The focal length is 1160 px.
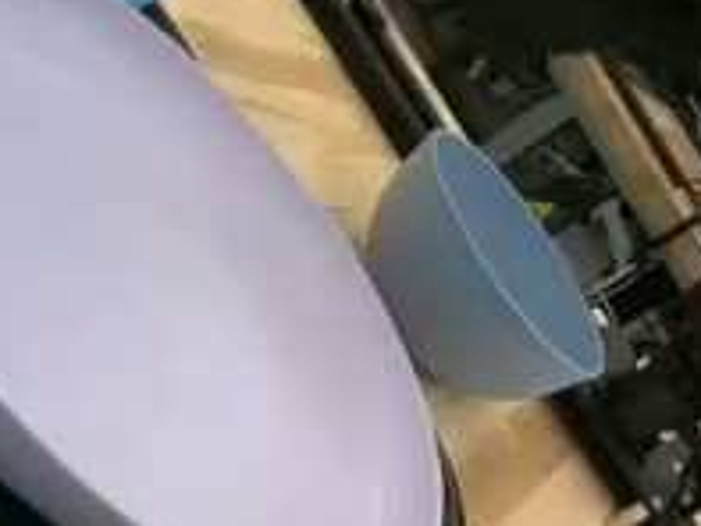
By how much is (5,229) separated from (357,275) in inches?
6.34

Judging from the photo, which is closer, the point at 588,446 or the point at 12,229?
the point at 12,229

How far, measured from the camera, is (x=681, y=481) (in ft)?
2.401

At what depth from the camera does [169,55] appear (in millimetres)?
482

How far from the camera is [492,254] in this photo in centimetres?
66.1

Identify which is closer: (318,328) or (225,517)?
(225,517)

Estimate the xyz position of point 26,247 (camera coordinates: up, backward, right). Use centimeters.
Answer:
(0.3, -38.7, -9.2)

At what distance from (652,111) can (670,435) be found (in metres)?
1.327

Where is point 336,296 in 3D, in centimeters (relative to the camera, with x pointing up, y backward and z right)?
(-1.5, -50.3, -0.4)

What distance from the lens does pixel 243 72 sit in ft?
2.085

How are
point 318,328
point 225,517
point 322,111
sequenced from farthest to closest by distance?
point 322,111 → point 318,328 → point 225,517

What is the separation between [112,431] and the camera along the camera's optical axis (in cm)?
36.1

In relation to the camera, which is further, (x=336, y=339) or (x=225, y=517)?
(x=336, y=339)

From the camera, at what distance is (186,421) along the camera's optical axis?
393 mm

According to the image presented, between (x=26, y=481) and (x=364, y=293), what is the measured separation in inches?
9.26

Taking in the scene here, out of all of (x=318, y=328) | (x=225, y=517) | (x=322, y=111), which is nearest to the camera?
(x=225, y=517)

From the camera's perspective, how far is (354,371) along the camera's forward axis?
19.14 inches

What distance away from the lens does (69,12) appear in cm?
44.7

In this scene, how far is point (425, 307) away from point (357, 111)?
0.226 meters

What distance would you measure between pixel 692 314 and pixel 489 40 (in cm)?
31.6

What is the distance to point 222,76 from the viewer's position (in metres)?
0.610

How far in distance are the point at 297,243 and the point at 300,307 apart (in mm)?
28

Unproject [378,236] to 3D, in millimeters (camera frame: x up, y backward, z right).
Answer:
(12, -582, 16)
